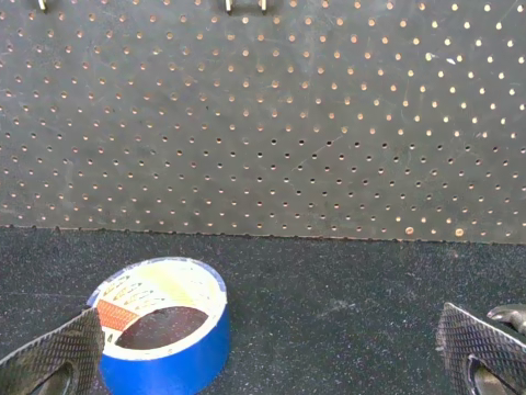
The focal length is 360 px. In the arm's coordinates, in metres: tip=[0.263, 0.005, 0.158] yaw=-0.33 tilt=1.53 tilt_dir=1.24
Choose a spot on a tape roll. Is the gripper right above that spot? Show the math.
Tape roll: at (164, 323)
Spot straight below the gripper: below the image
Gap right in the image ≈ -0.085 m
Gap up in the image ≈ 0.124 m
Image right, in the arm's axes = (cos(yaw), sin(yaw)) = (cos(-0.33), sin(-0.33)) = (0.946, -0.324)
Image up, in the arm's axes = (-sin(yaw), cos(yaw)) = (0.324, 0.946)
Move = gap right × image right + gap up × image up = -0.085 × (0.946, -0.324) + 0.124 × (0.324, 0.946) = (-0.040, 0.145) m
Target = tip + move = (0.263, 0.005) + (-0.040, 0.145) = (0.223, 0.150) m
Length of the move = √((-0.040)² + 0.145²) = 0.150 m
Lined up (within 0.02 m)? 0.150 ≥ 0.02, so no
